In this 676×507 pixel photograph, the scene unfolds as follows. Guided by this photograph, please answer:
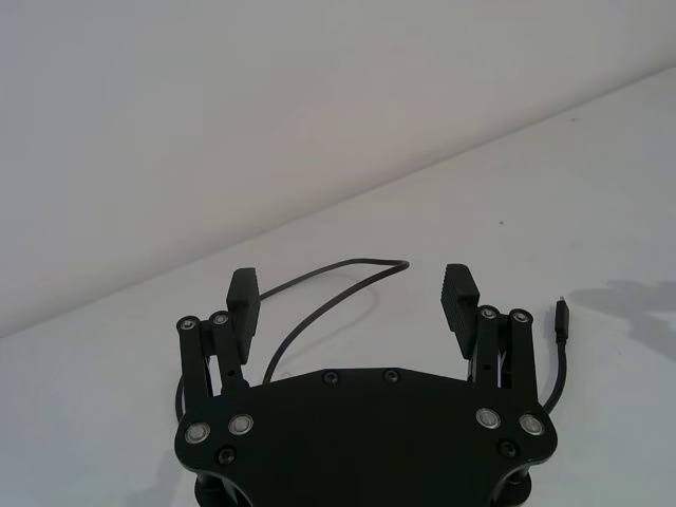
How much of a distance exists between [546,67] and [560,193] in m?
0.264

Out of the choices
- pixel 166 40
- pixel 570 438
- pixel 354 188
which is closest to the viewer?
pixel 570 438

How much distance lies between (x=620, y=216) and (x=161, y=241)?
0.547 meters

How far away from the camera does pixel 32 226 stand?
43.9 centimetres

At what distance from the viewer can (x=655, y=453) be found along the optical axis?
283mm

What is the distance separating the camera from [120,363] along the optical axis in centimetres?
45.2

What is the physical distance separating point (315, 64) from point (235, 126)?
0.126m

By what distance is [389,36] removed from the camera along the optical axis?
0.540m

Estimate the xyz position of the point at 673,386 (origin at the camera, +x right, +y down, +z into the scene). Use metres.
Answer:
(0.257, 0.100, 0.315)

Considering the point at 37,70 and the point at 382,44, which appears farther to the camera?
the point at 382,44

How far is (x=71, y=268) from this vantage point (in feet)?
1.557

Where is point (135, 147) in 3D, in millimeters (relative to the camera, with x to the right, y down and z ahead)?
(-223, -120, 457)

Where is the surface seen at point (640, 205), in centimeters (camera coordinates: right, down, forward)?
(35.9, -5.9, 48.6)

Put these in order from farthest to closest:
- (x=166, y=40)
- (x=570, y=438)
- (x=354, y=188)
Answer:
(x=354, y=188), (x=166, y=40), (x=570, y=438)

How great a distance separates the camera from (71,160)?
43.3 cm

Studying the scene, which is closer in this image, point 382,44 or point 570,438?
point 570,438

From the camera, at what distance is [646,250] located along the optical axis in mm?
430

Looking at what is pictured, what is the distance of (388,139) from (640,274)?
350 mm

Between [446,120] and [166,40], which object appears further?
[446,120]

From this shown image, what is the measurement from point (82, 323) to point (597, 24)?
881 millimetres

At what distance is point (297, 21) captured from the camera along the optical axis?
483mm

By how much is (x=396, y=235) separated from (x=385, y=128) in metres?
0.164

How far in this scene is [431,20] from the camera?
1.824ft
